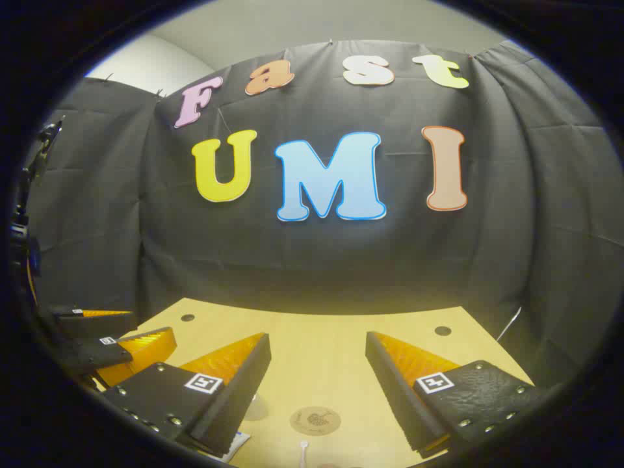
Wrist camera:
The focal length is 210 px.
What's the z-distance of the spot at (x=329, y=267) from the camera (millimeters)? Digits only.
674

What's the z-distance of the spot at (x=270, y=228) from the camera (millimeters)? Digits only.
706

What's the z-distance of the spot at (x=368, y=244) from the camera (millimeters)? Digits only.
630

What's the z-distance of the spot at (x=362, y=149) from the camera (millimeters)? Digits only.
578

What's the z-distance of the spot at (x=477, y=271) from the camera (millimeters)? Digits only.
574

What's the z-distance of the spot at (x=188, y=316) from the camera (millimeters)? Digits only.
584

